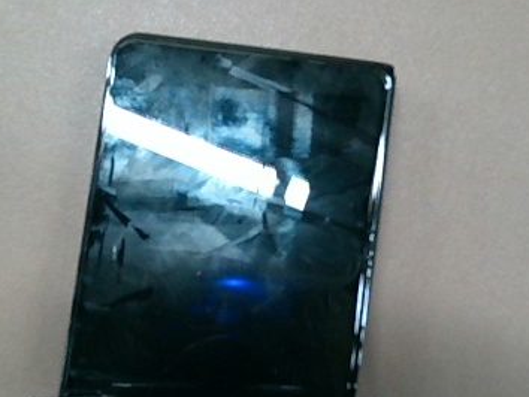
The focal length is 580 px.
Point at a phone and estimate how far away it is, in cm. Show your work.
Pixel: (224, 278)
Edges: (87, 219), (372, 253)
Size in the image = sqrt((372 - 87)^2 + (253 - 219)^2) = 287 px
Physical size ≈ 7.0 cm
Distance from the camera = focal length * physical size / size in the image = 580 * 7.0 / 287 = 14.1 cm
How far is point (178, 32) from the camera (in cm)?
15.6
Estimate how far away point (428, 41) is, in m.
0.153
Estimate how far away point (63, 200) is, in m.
0.158
